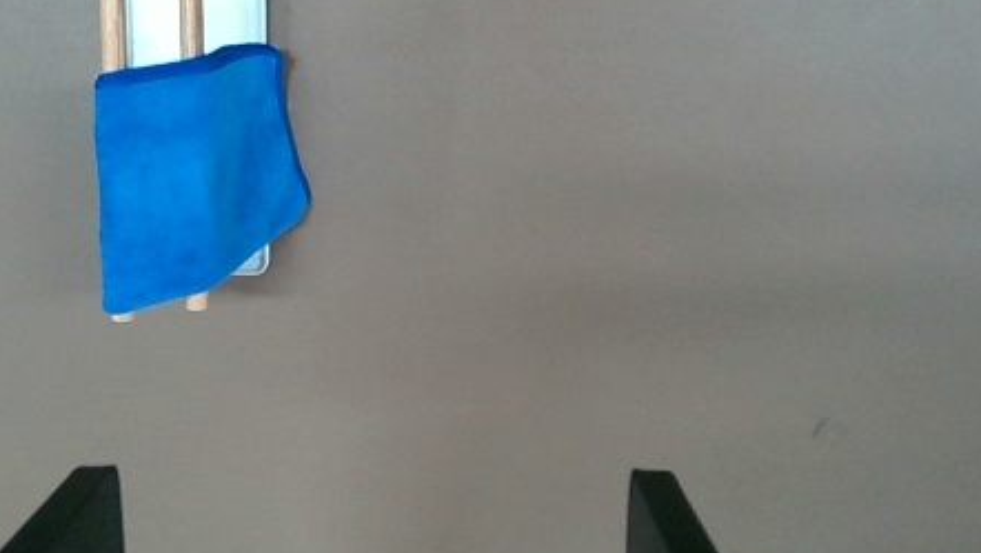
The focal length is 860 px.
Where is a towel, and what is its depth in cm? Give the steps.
Position in the image: (203, 181)
Endpoints: (169, 62), (214, 285)
Apparent size = sqrt((214 - 169)^2 + (285 - 62)^2) = 227 px
Actual size ≈ 14.9 cm
Distance from the camera = focal length * actual size / apparent size = 860 * 14.9 / 227 = 56.4 cm
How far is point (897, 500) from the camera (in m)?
0.703
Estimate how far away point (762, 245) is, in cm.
67.5
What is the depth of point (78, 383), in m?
0.690
